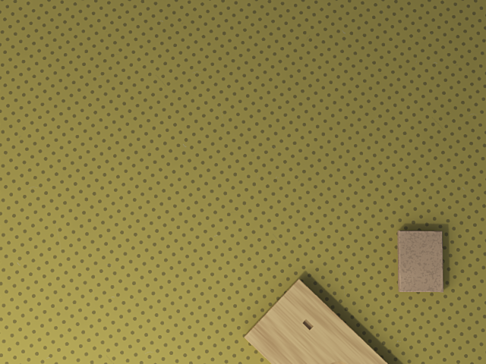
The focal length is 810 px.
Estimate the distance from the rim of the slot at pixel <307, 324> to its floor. 0.5 cm.
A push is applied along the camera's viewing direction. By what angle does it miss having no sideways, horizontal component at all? 7 degrees.
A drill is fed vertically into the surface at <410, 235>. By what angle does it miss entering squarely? 1 degree.
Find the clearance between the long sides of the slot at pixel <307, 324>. 0.6 cm.
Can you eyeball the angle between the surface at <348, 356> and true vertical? 90 degrees.
